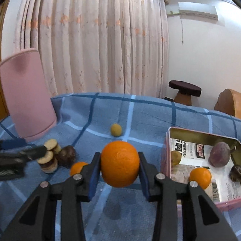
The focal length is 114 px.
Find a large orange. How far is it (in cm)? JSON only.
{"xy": [120, 163], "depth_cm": 9.2}
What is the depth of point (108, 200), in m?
0.132
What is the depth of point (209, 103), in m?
1.745
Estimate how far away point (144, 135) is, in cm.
24.7
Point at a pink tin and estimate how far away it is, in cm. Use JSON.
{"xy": [203, 133], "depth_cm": 18.3}
